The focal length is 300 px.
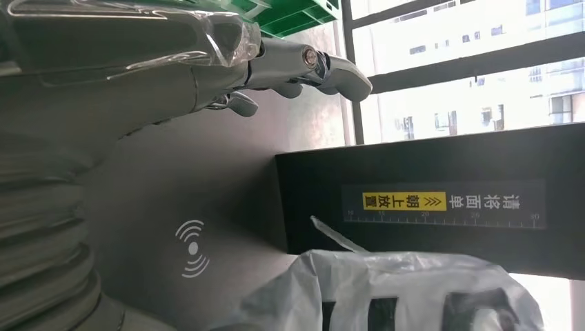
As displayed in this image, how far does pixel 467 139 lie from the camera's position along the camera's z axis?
29.3cm

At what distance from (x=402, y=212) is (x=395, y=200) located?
0.016 m

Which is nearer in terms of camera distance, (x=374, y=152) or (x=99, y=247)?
(x=99, y=247)

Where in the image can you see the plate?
(206, 199)

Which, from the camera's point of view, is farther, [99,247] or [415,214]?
[415,214]

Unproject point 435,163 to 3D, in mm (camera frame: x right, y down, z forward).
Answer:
(148, -5, 310)

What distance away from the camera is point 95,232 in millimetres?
193

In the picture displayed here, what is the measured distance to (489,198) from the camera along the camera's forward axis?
287 mm

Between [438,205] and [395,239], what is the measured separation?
0.062 meters

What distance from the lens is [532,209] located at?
10.64 inches

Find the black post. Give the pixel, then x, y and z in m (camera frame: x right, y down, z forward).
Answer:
(428, 199), at (0.144, 0.034, 0.316)

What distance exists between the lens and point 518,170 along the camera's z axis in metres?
0.274

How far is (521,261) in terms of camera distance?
0.278 meters

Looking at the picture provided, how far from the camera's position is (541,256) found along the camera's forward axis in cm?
27.0

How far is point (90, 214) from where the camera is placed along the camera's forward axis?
7.49 inches

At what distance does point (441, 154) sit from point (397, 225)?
3.61 inches

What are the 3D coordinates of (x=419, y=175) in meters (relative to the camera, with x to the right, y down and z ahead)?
(0.134, 0.008, 0.319)

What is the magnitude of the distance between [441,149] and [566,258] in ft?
0.463

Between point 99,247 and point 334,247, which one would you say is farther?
point 334,247
